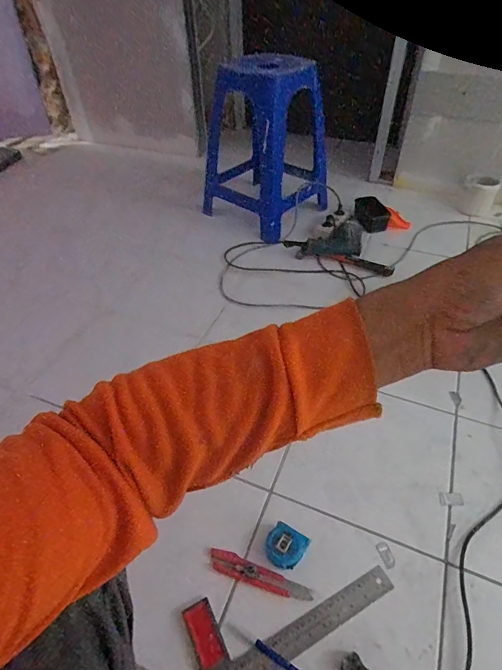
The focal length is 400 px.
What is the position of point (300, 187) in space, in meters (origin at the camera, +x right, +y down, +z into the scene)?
(0.159, -0.478, 1.283)

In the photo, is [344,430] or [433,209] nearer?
[344,430]

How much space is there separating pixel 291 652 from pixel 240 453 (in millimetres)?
467

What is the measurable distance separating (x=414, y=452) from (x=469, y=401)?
186 millimetres

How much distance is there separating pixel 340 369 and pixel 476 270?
0.313ft

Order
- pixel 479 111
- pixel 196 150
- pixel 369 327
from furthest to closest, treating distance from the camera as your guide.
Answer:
pixel 196 150 → pixel 479 111 → pixel 369 327

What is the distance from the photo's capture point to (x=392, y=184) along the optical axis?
1.564 metres

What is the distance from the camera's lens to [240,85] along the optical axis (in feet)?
3.765

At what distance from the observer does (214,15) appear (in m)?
1.518

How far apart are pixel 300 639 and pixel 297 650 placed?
0.014 metres

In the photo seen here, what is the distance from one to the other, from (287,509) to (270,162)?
1.018 metres

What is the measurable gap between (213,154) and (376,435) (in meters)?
1.018

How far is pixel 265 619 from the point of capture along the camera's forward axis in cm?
58.1

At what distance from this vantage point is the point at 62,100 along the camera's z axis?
193.3 cm

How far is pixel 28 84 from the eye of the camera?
173.8cm

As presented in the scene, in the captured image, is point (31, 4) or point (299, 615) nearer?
point (299, 615)

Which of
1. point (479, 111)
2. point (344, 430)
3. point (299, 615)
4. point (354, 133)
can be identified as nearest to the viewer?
point (299, 615)

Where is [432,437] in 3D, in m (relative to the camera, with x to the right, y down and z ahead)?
(0.364, 0.204, 0.796)

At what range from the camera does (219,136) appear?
1261mm

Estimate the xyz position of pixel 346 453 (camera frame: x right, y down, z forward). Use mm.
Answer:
(183, 229, 764)

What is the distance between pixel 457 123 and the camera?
135.9 cm

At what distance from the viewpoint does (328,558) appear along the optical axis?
2.096 ft

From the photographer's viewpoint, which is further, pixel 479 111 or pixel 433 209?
pixel 433 209
